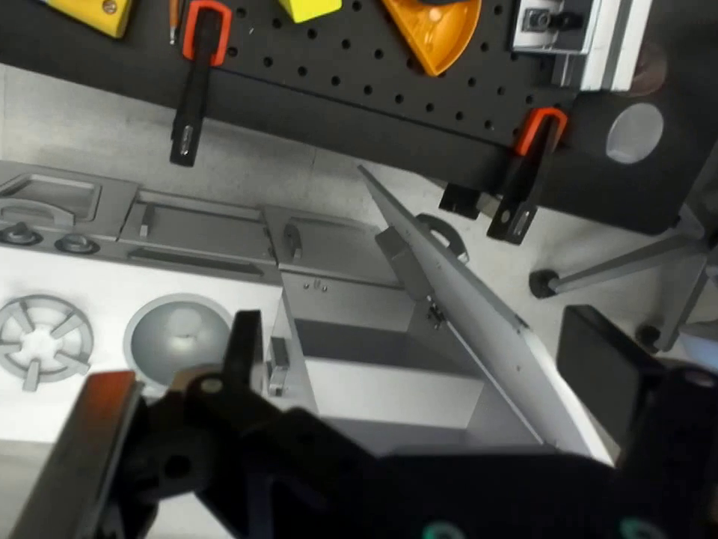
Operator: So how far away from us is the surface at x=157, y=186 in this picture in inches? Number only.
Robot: 45.6
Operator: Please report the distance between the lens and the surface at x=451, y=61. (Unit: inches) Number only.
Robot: 16.4
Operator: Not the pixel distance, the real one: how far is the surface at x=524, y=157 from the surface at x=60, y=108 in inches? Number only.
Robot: 37.7
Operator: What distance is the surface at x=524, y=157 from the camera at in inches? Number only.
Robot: 18.4
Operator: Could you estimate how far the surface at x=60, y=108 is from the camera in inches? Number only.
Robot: 41.3
